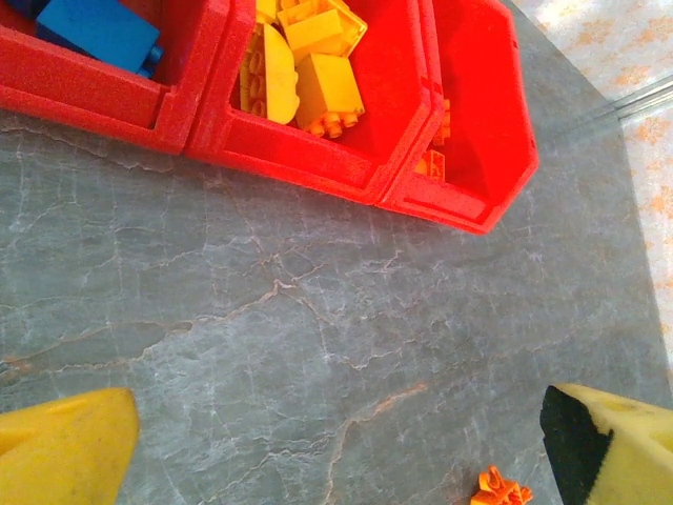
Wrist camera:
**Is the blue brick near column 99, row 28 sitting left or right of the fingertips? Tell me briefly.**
Left for the blue brick near column 99, row 28.

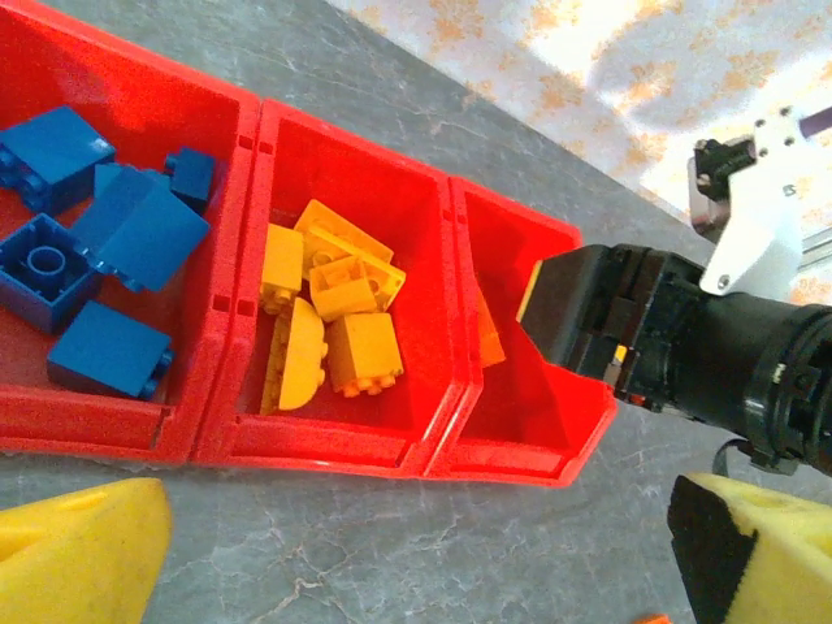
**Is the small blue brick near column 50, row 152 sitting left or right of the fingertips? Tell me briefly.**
Left for the small blue brick near column 50, row 152.

